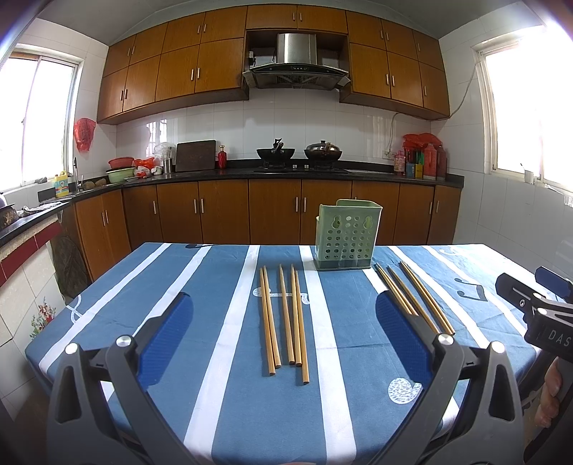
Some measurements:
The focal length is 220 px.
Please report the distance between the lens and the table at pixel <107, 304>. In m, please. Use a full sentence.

Looking through the camera, the table at pixel <107, 304> is about 0.299 metres away.

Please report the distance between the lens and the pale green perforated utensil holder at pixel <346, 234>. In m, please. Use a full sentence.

Looking through the camera, the pale green perforated utensil holder at pixel <346, 234> is about 0.453 metres away.

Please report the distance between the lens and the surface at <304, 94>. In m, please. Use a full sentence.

Looking through the camera, the surface at <304, 94> is about 1.870 metres away.

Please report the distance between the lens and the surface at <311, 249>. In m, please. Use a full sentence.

Looking through the camera, the surface at <311, 249> is about 0.589 metres away.

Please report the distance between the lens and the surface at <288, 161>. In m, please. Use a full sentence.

Looking through the camera, the surface at <288, 161> is about 1.868 metres away.

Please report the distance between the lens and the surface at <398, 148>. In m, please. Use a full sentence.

Looking through the camera, the surface at <398, 148> is about 2.040 metres away.

